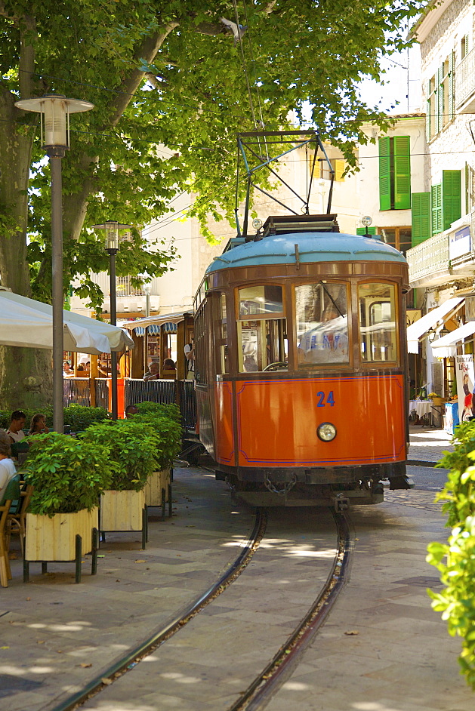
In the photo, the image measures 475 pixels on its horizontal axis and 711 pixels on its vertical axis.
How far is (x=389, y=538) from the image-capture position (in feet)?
34.7

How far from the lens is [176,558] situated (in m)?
9.43

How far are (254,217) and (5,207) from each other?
4.95 metres

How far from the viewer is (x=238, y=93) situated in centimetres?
1892

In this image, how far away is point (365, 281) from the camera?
11.1m

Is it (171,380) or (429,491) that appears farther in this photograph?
(171,380)

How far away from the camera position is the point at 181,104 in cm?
1999

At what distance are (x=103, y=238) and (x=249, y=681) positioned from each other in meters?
16.3

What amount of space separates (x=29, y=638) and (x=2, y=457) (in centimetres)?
268

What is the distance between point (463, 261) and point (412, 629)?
20793 mm

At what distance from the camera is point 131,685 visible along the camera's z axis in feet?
17.7

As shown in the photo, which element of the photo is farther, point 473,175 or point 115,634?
point 473,175

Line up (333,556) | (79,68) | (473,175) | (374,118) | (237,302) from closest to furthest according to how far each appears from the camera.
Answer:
(333,556) → (237,302) → (79,68) → (374,118) → (473,175)

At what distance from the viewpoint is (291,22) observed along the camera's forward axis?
16.2 metres

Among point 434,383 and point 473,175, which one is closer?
point 473,175

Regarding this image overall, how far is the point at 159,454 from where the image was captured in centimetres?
1224

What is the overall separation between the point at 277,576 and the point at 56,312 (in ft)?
10.8

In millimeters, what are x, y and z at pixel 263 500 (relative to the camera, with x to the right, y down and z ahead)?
(292, 1642, 11254)

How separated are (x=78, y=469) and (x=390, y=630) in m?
3.12

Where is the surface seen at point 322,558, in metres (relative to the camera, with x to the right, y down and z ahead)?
(0.81, 1.93, 9.42)

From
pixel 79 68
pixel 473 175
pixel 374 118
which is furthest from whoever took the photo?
pixel 473 175

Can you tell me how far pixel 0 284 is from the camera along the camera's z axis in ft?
52.9

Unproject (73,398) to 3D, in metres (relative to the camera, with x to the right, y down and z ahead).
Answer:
(-4.72, 1.23, 28.56)
